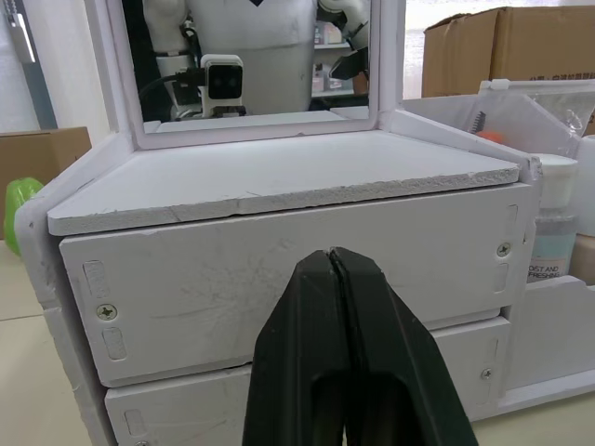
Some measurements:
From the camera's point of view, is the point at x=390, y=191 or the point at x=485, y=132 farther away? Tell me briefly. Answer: The point at x=485, y=132, by depth.
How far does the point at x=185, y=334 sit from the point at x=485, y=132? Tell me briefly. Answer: About 27.1 centimetres, straight-line.
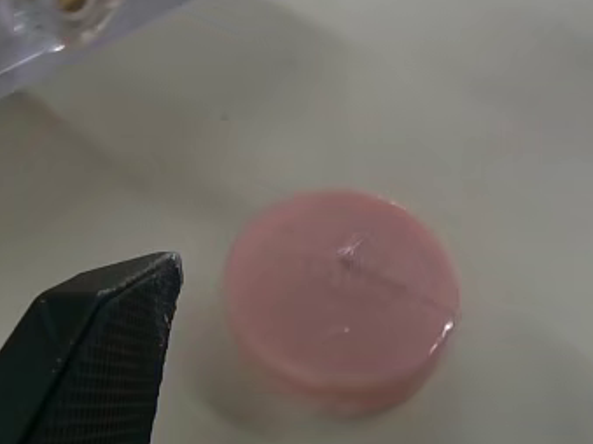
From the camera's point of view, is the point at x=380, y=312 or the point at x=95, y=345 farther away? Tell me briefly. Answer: The point at x=380, y=312, by depth.
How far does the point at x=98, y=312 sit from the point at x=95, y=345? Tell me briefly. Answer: About 0.4 centimetres, straight-line.
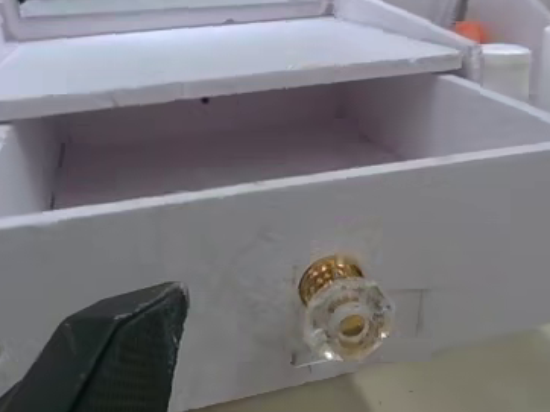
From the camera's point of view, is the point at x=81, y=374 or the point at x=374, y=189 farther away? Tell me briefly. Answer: The point at x=374, y=189, by depth.
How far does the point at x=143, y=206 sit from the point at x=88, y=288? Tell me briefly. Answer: About 1.9 centimetres, straight-line.
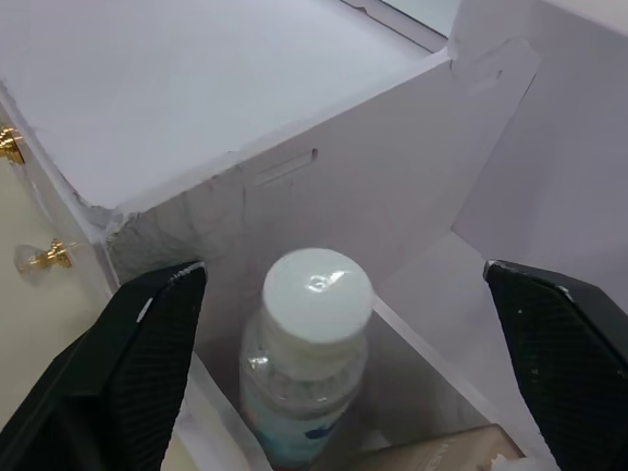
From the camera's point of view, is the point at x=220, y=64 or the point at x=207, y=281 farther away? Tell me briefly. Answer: The point at x=220, y=64, by depth.
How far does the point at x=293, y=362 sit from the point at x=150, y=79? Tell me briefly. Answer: About 9.3 centimetres, straight-line.
